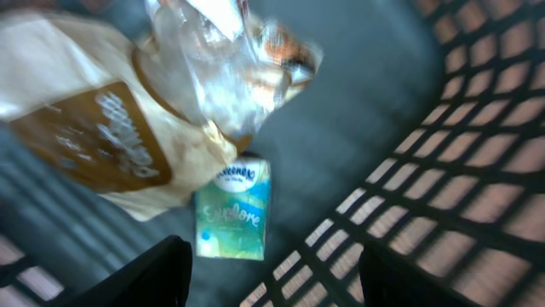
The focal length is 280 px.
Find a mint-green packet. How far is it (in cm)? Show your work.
Position in the image: (232, 200)
Edges: (229, 258), (234, 162)
Span in the image = sqrt((234 - 229)^2 + (258 - 162)^2) = 96 px
Actual span ≈ 7.6 cm
Depth = focal length * actual span / span in the image = 280 * 7.6 / 96 = 22.2 cm
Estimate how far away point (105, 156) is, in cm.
17.3
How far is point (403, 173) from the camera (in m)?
0.213
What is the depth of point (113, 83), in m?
0.167
